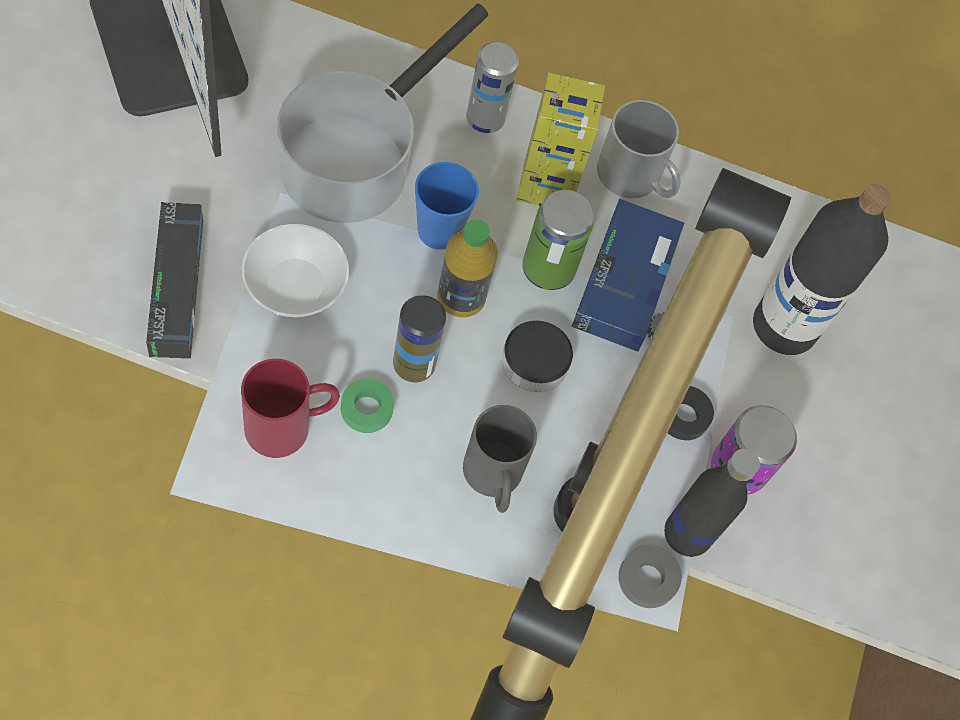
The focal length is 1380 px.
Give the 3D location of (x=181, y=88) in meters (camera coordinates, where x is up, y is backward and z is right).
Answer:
(0.358, -1.814, -0.393)

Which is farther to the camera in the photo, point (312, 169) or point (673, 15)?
point (673, 15)

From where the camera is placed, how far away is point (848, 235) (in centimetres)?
153.6

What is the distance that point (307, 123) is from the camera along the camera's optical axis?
5.958 ft

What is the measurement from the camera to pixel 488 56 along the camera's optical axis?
5.718ft

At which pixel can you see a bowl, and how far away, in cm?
(295, 270), 172.4 cm

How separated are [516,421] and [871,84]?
5.035 feet

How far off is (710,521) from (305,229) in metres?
0.614

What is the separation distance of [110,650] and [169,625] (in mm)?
95

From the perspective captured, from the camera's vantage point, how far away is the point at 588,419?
1.689 meters

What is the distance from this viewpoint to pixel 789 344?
173.8cm

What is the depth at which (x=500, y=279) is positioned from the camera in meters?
1.759

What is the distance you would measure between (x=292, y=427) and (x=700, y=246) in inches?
22.27

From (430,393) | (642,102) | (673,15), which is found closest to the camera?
(430,393)

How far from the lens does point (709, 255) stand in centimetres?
118.1

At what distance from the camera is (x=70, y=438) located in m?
2.248

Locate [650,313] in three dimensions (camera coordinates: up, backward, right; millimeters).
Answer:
(58, -1719, 213)

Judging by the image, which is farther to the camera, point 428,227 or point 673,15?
point 673,15

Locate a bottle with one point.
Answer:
(467,270)
